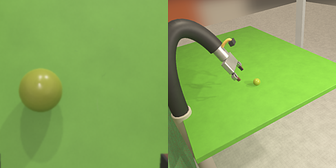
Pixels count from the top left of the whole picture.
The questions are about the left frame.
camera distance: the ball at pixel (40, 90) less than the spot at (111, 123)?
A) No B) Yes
B) Yes
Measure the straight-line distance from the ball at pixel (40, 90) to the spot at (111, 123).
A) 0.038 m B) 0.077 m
B) 0.077 m
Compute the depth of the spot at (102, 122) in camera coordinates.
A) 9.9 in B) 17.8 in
A) 9.9 in
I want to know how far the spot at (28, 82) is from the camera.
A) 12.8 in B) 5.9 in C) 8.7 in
C) 8.7 in
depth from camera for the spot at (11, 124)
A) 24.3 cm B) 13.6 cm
A) 24.3 cm
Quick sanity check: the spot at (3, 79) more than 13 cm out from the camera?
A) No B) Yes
B) Yes
